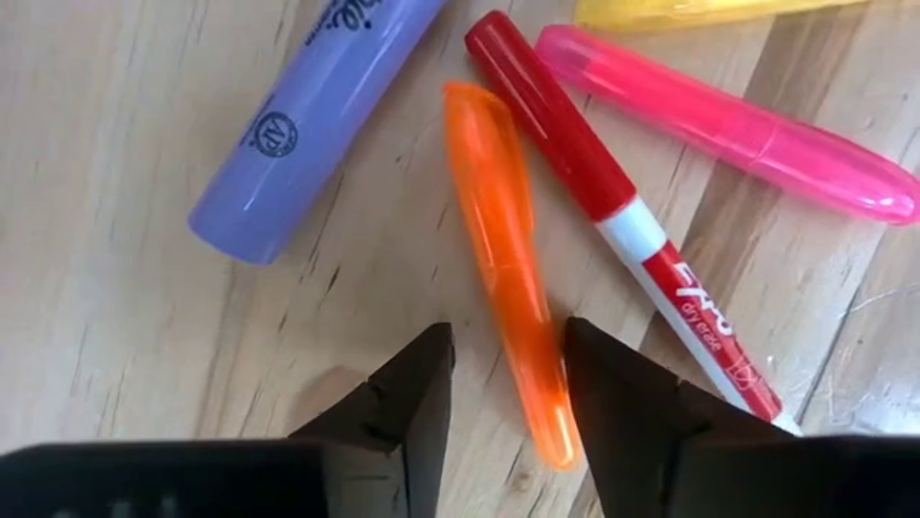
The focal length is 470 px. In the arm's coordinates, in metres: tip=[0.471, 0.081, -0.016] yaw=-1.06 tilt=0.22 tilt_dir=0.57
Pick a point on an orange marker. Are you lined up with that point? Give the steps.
Orange marker: pixel (506, 259)
Going straight down, the gripper lands at: (511, 338)
Gap right in the image ≈ -0.003 m
Gap up in the image ≈ 0.020 m
Image right, in the arm's axes = (cos(yaw), sin(yaw)) = (cos(-1.06), sin(-1.06)) = (0.489, -0.872)
Image up, in the arm's axes = (-sin(yaw), cos(yaw)) = (0.872, 0.489)
Move = gap right * image right + gap up * image up = -0.003 * (0.489, -0.872) + 0.020 * (0.872, 0.489) = (0.016, 0.012) m
Goal = tip + move = (0.471, 0.081) + (0.016, 0.012) = (0.487, 0.093) m
Distance to move = sqrt(0.016^2 + 0.012^2) = 0.02000 m
Lined up (within 0.02 m)? 0.02000 >= 0.02, so no
